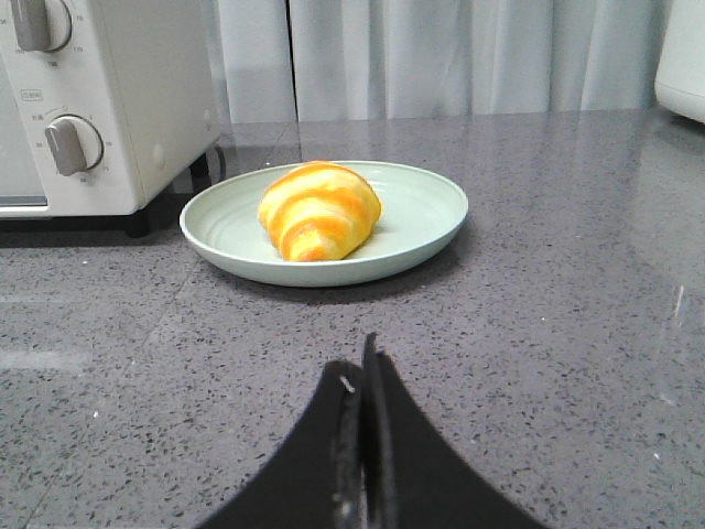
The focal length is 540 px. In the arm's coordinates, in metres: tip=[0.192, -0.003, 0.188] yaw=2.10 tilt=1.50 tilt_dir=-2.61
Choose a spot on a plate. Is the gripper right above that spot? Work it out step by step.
Plate: at (425, 222)
Spot straight below the gripper: below the image
Gap right in the image: about 0.046 m
Gap up in the image: about 0.274 m
Image right, in the arm's axes = (cos(yaw), sin(yaw)) = (cos(2.10), sin(2.10)) = (-0.505, 0.863)
Image up, in the arm's axes = (-sin(yaw), cos(yaw)) = (-0.863, -0.505)
Move = gap right * image right + gap up * image up = 0.046 * (-0.505, 0.863) + 0.274 * (-0.863, -0.505) = (-0.260, -0.099) m
Target = tip + move = (0.192, -0.003) + (-0.260, -0.099) = (-0.068, -0.102) m
Length of the move = sqrt((-0.260)^2 + (-0.099)^2) = 0.278 m
Lined up (within 0.02 m)? 0.278 >= 0.02, so no
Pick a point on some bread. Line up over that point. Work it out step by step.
Bread: at (318, 209)
Spot straight below the gripper: below the image
Gap right in the image: about -0.027 m
Gap up in the image: about 0.225 m
Image right, in the arm's axes = (cos(yaw), sin(yaw)) = (cos(2.10), sin(2.10)) = (-0.505, 0.863)
Image up, in the arm's axes = (-sin(yaw), cos(yaw)) = (-0.863, -0.505)
Move = gap right * image right + gap up * image up = -0.027 * (-0.505, 0.863) + 0.225 * (-0.863, -0.505) = (-0.181, -0.137) m
Target = tip + move = (0.192, -0.003) + (-0.181, -0.137) = (0.011, -0.140) m
Length of the move = sqrt((-0.181)^2 + (-0.137)^2) = 0.227 m
Lined up before moving (within 0.02 m)? 0.227 >= 0.02, so no
